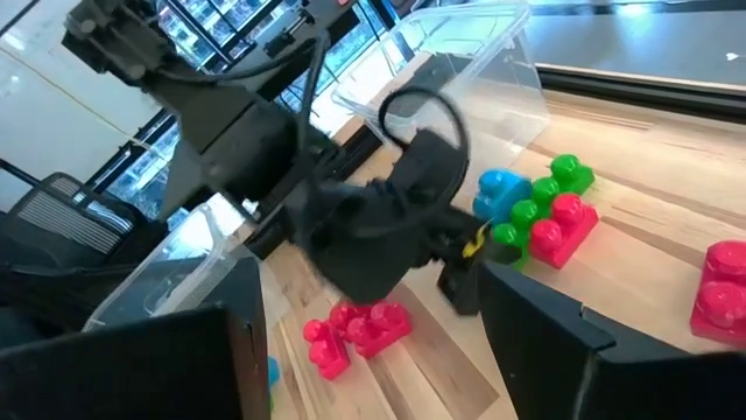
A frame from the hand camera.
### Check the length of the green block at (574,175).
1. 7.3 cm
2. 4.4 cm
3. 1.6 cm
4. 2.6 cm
2

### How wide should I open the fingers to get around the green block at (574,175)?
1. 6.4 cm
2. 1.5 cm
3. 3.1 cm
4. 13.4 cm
3

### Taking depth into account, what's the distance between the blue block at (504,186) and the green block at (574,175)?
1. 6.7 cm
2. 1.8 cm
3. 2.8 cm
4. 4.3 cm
1

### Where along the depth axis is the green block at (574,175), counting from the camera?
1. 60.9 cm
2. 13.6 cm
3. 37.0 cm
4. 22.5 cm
3

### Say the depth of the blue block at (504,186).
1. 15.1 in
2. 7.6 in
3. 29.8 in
1

